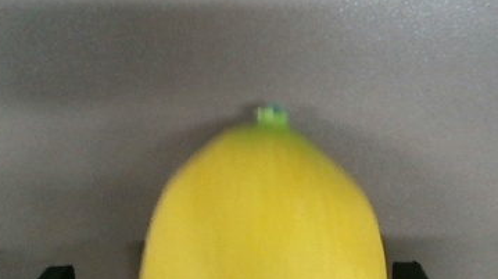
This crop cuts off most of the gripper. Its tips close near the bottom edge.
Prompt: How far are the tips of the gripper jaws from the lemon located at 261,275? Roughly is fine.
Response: 5 centimeters from the fingertips.

